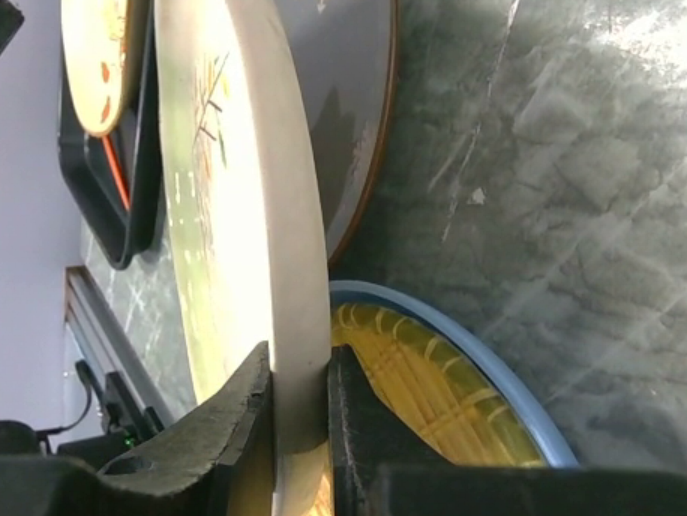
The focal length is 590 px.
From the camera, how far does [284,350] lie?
11.8cm

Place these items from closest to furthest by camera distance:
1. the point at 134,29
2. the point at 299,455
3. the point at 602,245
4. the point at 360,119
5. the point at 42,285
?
the point at 299,455 → the point at 602,245 → the point at 360,119 → the point at 134,29 → the point at 42,285

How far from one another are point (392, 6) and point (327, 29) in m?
0.06

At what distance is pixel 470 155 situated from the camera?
0.20m

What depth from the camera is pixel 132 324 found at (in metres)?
0.51

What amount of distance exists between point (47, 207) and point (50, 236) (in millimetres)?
36

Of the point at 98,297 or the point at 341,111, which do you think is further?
the point at 98,297

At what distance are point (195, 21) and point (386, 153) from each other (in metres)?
0.09

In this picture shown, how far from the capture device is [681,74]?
145 mm

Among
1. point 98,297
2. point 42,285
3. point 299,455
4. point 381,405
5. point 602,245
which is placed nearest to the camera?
point 381,405

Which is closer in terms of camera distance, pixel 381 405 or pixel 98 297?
pixel 381 405

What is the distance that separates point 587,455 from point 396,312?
6.9 centimetres

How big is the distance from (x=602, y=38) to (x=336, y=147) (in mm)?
118

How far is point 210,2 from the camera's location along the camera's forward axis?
21.0 centimetres

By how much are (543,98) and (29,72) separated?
563mm

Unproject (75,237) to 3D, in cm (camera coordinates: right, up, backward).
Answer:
(-31.3, 2.4, -67.8)

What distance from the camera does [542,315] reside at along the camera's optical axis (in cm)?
17.8

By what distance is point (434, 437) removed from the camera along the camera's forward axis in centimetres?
19.1

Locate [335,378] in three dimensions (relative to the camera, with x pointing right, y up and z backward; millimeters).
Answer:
(-2, -24, -115)

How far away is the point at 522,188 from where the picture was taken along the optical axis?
0.18 m

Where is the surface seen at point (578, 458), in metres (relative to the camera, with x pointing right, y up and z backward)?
(0.068, -0.058, -0.170)

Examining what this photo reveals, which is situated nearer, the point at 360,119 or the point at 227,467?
the point at 227,467

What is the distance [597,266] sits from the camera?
0.16 metres
